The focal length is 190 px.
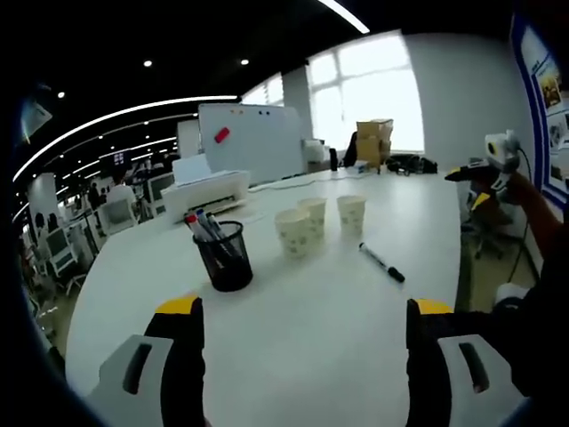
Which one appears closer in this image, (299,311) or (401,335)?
(401,335)

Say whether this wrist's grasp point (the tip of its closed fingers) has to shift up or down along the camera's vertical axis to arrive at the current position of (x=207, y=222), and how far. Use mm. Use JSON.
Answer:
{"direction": "up", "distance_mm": 35}

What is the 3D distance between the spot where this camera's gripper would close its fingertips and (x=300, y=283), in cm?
18.4

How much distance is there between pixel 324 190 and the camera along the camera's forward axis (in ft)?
3.062

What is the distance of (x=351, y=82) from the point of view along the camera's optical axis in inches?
85.01

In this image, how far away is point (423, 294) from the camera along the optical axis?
219mm

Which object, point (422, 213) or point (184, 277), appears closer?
point (184, 277)

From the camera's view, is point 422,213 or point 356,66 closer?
point 422,213

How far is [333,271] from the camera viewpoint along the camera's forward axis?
31.5 cm

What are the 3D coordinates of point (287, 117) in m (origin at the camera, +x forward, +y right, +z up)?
(1.437, -0.108, 0.815)

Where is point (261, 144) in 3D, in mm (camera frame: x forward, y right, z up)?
(1309, -287, 518)

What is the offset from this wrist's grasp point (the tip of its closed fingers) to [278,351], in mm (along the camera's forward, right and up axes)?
(50, -23, -109)

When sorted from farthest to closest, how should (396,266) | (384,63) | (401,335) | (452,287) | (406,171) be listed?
(384,63) > (406,171) > (396,266) > (452,287) > (401,335)

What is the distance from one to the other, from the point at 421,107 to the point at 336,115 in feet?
4.387

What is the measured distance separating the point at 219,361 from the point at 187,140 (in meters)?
6.152

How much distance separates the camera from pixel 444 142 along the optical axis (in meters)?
1.589

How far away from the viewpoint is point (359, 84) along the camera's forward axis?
209.3 cm

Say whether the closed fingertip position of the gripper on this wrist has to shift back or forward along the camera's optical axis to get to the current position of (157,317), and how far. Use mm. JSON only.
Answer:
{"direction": "back", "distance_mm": 62}

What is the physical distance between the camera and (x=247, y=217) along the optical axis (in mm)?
655

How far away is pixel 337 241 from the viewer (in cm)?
42.2

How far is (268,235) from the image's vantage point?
1.624ft

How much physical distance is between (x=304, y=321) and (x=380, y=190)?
0.759 m

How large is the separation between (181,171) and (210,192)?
1.060 ft

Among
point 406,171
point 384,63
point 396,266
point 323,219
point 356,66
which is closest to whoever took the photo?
point 396,266

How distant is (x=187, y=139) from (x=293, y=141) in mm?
4938

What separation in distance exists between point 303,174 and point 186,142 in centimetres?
498.4

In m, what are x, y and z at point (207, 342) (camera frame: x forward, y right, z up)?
(0.181, -0.122, -0.168)
